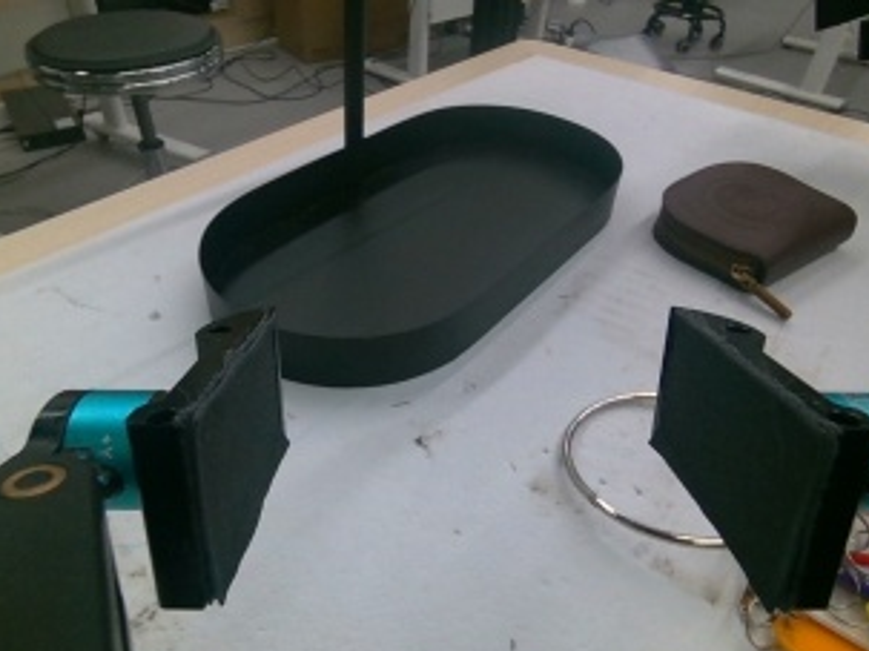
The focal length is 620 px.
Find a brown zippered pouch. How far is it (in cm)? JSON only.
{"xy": [747, 225], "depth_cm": 35.2}
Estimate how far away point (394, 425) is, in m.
0.27
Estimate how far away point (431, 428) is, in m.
0.27
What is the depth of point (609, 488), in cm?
24.5
